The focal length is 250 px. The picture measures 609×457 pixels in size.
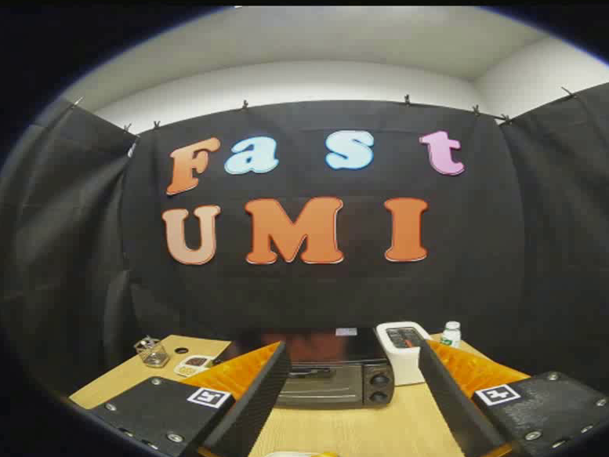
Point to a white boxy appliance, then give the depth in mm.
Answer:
(401, 350), 522 mm

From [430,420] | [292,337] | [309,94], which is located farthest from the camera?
[309,94]

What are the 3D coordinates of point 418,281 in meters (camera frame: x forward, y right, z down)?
(0.881, 0.433, 0.234)

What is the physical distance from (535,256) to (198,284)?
1.458 meters

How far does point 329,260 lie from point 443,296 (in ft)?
1.598

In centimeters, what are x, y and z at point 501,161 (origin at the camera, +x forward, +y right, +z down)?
(86.5, 87.8, -39.6)

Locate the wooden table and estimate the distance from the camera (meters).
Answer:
(388, 435), 0.314 meters

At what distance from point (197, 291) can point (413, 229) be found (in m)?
0.958

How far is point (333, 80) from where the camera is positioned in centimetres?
133.6

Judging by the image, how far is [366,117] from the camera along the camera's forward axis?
3.356ft

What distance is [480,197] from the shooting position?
872mm

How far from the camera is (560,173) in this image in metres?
0.593

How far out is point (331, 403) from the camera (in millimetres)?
440

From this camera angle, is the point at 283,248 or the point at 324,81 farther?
the point at 324,81

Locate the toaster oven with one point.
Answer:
(335, 373)

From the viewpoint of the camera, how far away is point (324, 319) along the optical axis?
0.918 meters

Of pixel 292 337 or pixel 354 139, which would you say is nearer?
pixel 292 337

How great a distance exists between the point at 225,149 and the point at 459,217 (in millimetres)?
1080

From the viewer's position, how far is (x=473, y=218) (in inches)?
34.02

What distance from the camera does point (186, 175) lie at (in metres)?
1.088

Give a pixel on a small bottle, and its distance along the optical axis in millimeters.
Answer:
(451, 333), 504 millimeters
